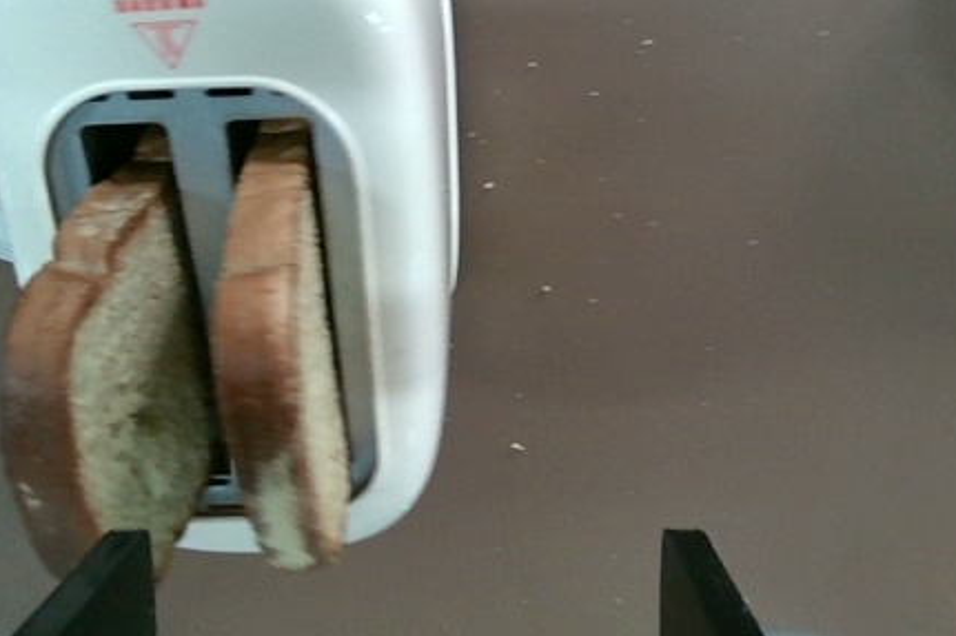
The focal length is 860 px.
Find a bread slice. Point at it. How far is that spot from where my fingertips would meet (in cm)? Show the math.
Where the fingertips would meet: at (410, 545), depth ≈ 16.4 cm
Bread slice: at (271, 349), depth ≈ 19.6 cm
Ahead = object depth − fingertip depth = 19.6 − 16.4 = 3.2 cm
Right of the fingertips ≈ -3.4 cm
Down from the fingertips ≈ -3.3 cm
Distance = √(ahead² + right² + down²) = √(3.2² + (-3.4)² + (-3.3)²) = 5.7 cm
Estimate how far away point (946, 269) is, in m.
0.440
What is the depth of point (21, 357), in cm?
20.1
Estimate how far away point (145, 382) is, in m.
0.241
